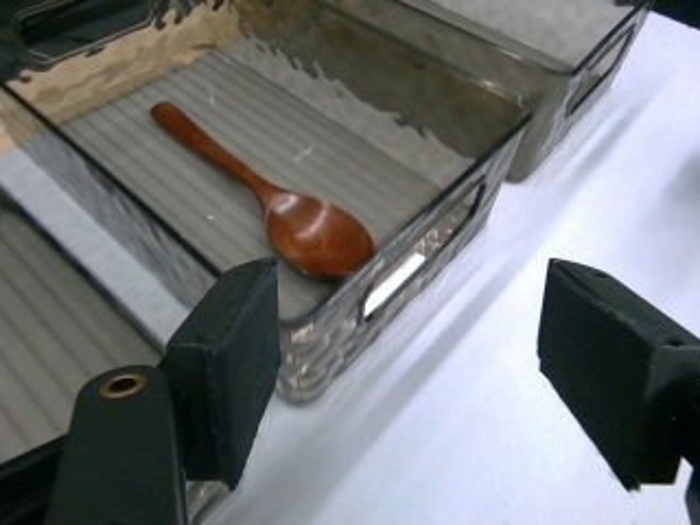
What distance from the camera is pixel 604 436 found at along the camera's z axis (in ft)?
0.255

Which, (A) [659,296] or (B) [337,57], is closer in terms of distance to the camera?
(A) [659,296]

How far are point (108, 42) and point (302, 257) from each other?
0.206m

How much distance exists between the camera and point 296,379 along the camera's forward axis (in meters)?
0.177

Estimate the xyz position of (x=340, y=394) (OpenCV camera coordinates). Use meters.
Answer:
(-0.004, 0.058, 0.208)

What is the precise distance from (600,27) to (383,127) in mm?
183

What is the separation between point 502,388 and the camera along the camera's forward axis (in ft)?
0.692

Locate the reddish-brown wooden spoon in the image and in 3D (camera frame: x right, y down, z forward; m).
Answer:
[274, 202], at (-0.040, -0.032, 0.253)

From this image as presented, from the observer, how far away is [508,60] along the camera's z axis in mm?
234

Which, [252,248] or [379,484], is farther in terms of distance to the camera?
[252,248]

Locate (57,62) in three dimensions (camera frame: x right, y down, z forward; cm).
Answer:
(-17.7, -12.2, 29.2)

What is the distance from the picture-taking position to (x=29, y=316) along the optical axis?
22.3 centimetres

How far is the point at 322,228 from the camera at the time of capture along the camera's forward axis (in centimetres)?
23.9

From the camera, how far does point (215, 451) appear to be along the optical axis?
0.072m

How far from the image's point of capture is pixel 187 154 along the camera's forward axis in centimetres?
29.1

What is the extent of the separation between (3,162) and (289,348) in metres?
0.238

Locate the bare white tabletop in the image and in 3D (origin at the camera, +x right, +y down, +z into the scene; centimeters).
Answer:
[607, 197], at (15.7, -4.0, 28.2)

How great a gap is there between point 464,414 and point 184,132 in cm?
22.9

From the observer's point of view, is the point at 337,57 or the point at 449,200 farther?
the point at 337,57
